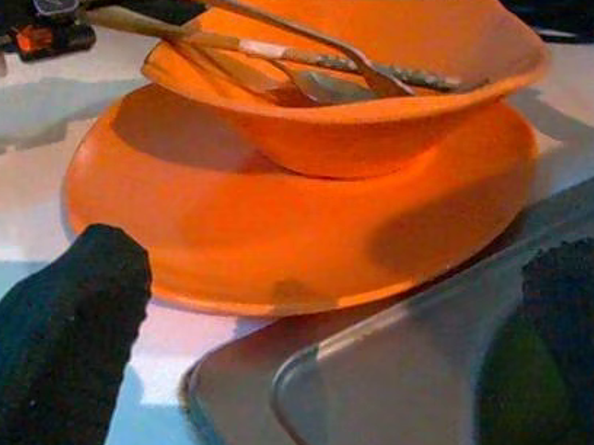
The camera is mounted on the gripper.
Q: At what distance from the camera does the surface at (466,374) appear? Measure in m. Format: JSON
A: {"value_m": 0.188}
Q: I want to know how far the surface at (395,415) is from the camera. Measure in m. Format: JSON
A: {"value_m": 0.173}
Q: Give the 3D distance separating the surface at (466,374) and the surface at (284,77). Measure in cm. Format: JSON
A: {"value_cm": 18.4}
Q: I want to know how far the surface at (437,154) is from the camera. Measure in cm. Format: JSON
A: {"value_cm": 29.5}
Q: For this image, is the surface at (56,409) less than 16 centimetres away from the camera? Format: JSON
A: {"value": true}
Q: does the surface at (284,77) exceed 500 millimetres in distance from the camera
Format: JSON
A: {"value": false}
